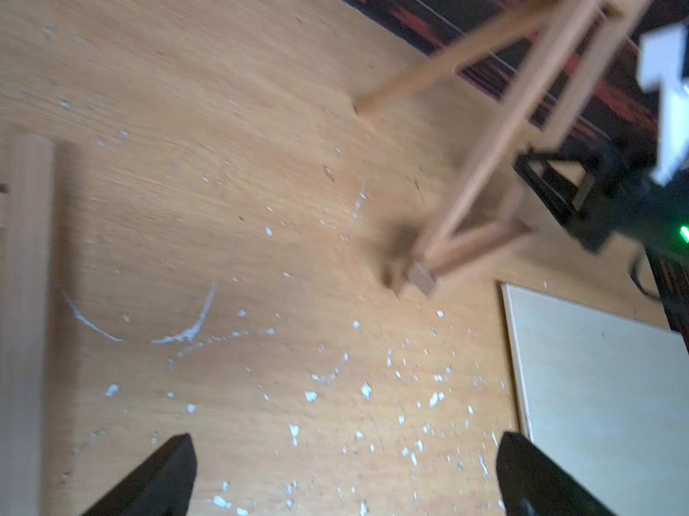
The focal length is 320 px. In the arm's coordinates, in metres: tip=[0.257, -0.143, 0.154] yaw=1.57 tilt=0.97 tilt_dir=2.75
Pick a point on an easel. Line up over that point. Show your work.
Easel: pixel (443, 257)
Where the gripper would land: (235, 431)
Gap right in the picture ≈ 0.161 m
Gap up in the picture ≈ 0.135 m
Picture right, in the arm's axes = (cos(yaw), sin(yaw)) = (cos(1.57), sin(1.57)) = (0.001, 1.000)
Picture up, in the arm's axes = (-sin(yaw), cos(yaw)) = (-1.000, 0.001)
Move = gap right × picture right + gap up × picture up = 0.161 × (0.001, 1.000) + 0.135 × (-1.000, 0.001) = (-0.135, 0.161) m
Goal = tip + move = (0.257, -0.143) + (-0.135, 0.161) = (0.122, 0.018) m
Distance to move = √((-0.135)² + 0.161²) = 0.210 m
Lined up to begin with (within 0.02 m)? 0.210 ≥ 0.02, so no
